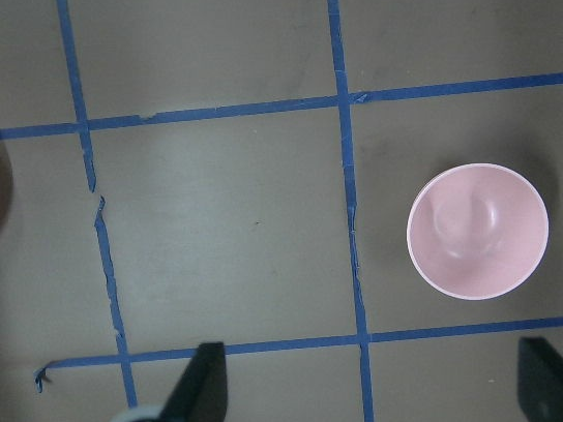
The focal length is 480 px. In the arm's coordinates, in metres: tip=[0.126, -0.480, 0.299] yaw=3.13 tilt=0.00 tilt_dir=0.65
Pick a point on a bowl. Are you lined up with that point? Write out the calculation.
Bowl: pixel (477, 223)
Where the gripper would land: (349, 205)
Error right in the picture: about 0.121 m
Error up in the picture: about -0.022 m
Picture right, in the arm's axes = (cos(yaw), sin(yaw)) = (cos(3.13), sin(3.13)) = (-1.000, 0.012)
Picture up, in the arm's axes = (-sin(yaw), cos(yaw)) = (-0.012, -1.000)
Move = error right * picture right + error up * picture up = 0.121 * (-1.000, 0.012) + (-0.022) * (-0.012, -1.000) = (-0.121, 0.023) m
Goal = tip + move = (0.126, -0.480) + (-0.121, 0.023) = (0.005, -0.457) m
Distance to move = sqrt((-0.121)^2 + 0.023^2) = 0.123 m
Lined up (within 0.02 m)? 0.123 >= 0.02, so no
